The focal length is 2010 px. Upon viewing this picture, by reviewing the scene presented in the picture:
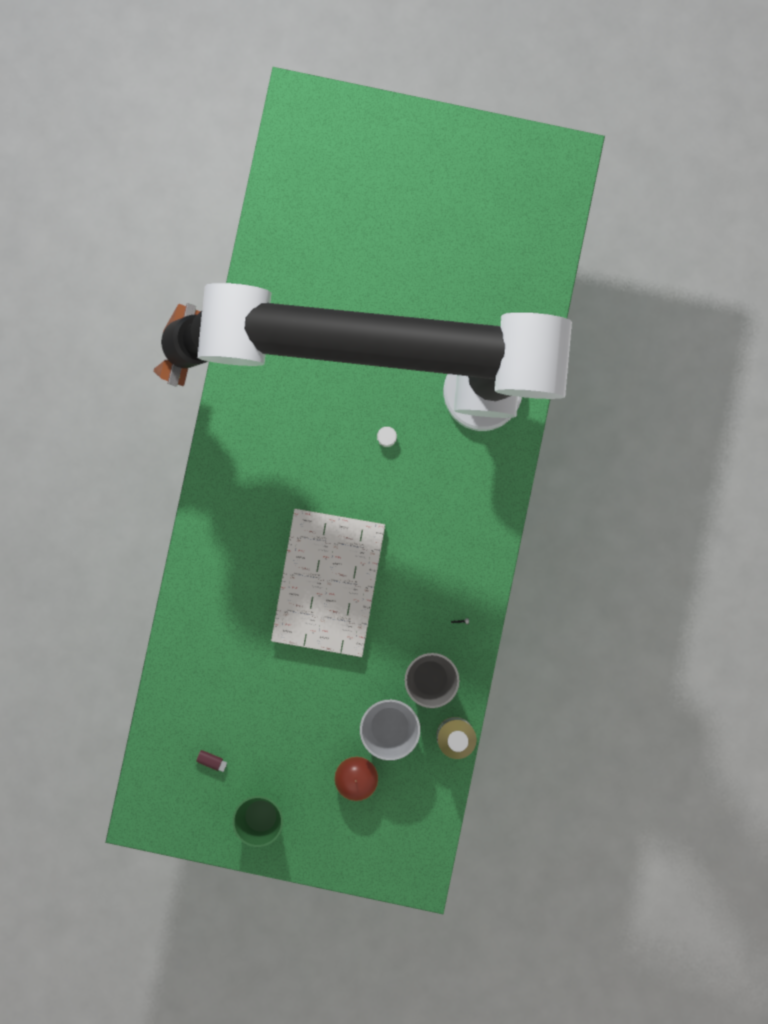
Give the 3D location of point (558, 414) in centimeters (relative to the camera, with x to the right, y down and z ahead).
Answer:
(33.2, -18.6, 383.2)

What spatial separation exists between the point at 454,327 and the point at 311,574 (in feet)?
1.975

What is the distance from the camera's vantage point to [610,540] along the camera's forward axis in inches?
150.43

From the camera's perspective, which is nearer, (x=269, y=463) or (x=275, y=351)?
(x=275, y=351)

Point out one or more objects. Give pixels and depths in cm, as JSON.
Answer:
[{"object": "book", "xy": [328, 582], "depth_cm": 313.4}, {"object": "plug", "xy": [211, 761], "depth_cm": 313.2}]

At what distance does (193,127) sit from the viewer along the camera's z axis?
12.654 feet

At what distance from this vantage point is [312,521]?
313.9cm

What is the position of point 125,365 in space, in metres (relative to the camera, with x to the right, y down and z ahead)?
(-0.493, -0.279, 3.836)

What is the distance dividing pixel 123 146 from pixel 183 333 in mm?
1066

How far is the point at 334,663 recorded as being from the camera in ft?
10.354

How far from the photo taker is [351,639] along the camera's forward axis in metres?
3.130

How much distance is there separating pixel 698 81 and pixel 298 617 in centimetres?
143.4

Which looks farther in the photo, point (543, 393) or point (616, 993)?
point (616, 993)

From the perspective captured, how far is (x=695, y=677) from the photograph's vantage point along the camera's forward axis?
12.497 ft

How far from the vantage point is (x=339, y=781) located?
10.155ft

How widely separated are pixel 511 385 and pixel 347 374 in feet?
1.926

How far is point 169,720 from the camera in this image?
315.2cm

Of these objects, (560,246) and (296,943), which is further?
(296,943)
